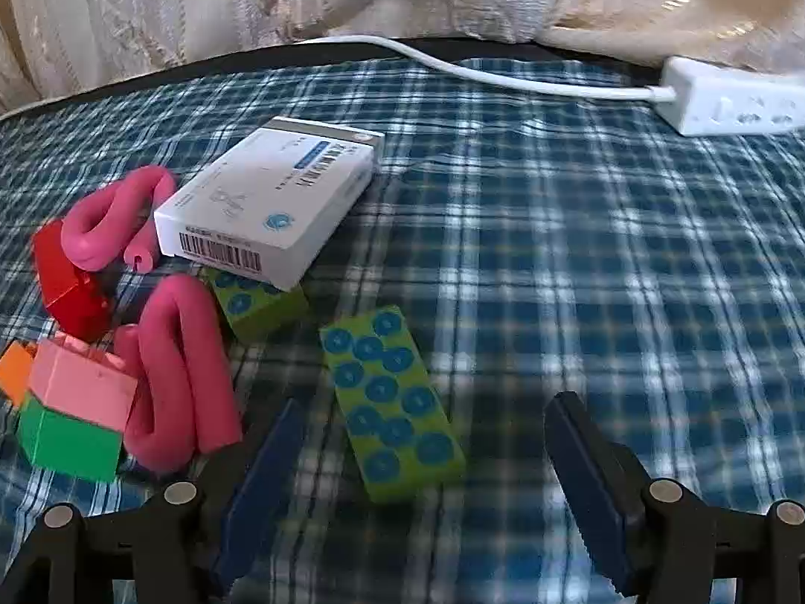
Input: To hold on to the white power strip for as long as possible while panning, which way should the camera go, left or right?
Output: right
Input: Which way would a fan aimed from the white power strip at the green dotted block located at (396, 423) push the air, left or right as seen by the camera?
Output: left
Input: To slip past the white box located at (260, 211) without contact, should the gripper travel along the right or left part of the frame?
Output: right
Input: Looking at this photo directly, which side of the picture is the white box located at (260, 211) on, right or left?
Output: left
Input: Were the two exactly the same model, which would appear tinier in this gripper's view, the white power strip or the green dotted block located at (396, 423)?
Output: the white power strip
